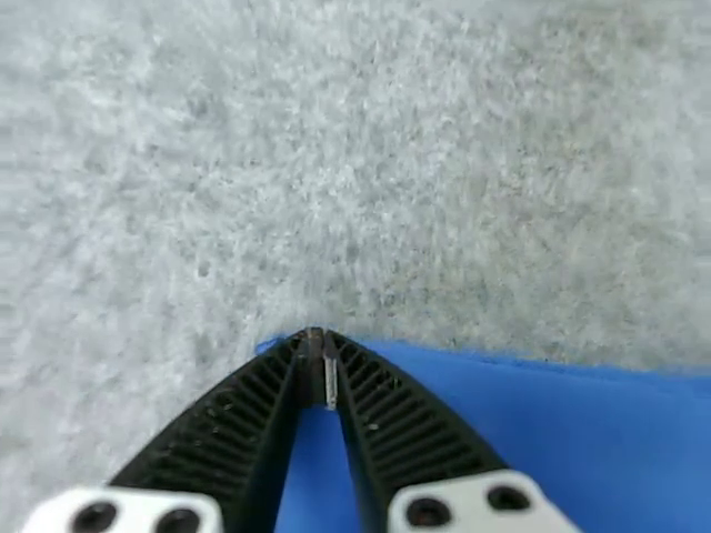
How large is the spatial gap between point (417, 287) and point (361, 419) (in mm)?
51

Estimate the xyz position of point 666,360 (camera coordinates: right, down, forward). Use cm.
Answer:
(9.3, 2.8, 14.6)

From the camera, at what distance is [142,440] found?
0.135 metres

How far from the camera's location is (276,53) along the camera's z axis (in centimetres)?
13.1

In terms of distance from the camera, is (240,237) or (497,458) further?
(240,237)

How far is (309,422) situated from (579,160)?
10.1 centimetres

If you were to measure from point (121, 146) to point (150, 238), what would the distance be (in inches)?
0.96

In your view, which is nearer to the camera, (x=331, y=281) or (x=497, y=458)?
(x=497, y=458)

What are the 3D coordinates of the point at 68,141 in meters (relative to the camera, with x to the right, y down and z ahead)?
(-0.069, -0.030, 0.128)

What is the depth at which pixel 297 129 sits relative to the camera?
0.132 metres

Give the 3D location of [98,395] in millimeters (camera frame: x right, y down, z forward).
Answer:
(-64, 35, 133)

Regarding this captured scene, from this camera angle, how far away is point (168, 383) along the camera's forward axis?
0.134 meters

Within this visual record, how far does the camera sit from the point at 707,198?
0.470 feet

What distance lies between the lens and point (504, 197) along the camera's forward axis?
0.138 metres

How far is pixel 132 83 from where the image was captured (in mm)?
128

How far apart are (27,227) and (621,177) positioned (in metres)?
0.158

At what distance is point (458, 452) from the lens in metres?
0.087

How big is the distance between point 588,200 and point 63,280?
0.141 metres

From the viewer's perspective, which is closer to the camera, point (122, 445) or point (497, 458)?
point (497, 458)

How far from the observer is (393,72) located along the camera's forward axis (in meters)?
0.133

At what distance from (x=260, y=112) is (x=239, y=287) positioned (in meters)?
0.046
